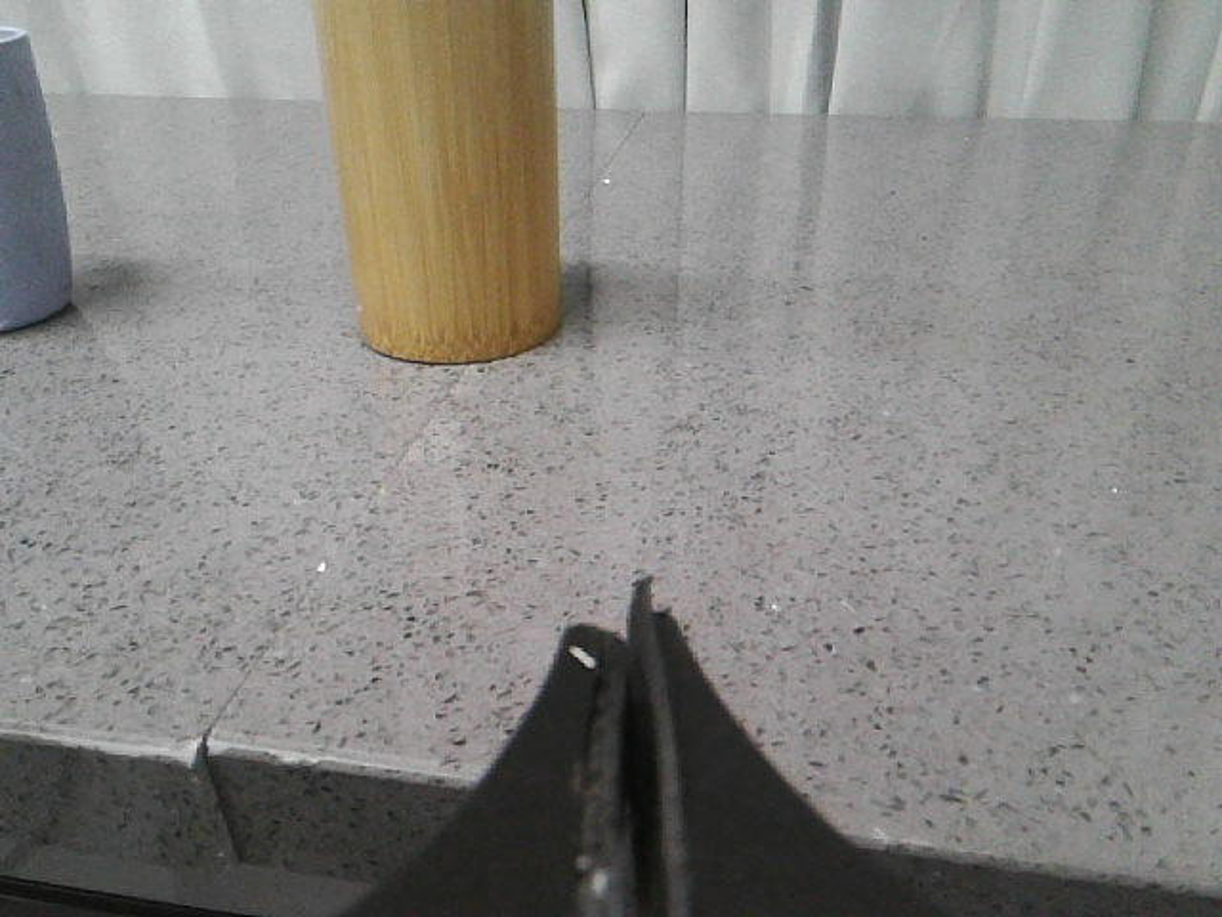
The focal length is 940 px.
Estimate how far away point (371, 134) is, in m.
0.314
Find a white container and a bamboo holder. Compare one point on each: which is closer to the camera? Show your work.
White container: at (35, 258), depth ~ 37.1 cm
Bamboo holder: at (440, 85), depth ~ 30.0 cm
Depths: 30.0 < 37.1
Closer to the camera: bamboo holder
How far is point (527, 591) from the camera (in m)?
0.234
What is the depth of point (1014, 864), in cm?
16.9
